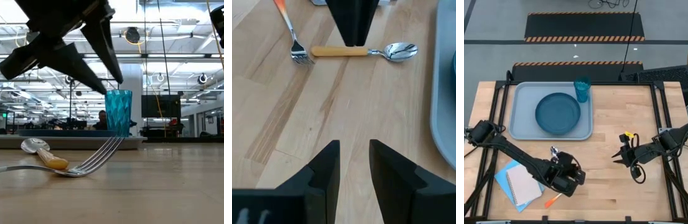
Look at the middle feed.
The vertical component of the fork at pixel (298, 48)'s offset from the gripper axis, in the wrist image, is 40 mm up.
The lateral offset of the fork at pixel (298, 48) from the gripper fingertips is 65 mm to the left.
With respect to the fingers, the spoon at pixel (361, 51) is located on the right.
To bring the jaws onto the spoon at pixel (361, 51) vertically in the wrist view, the gripper should travel 35 mm up.
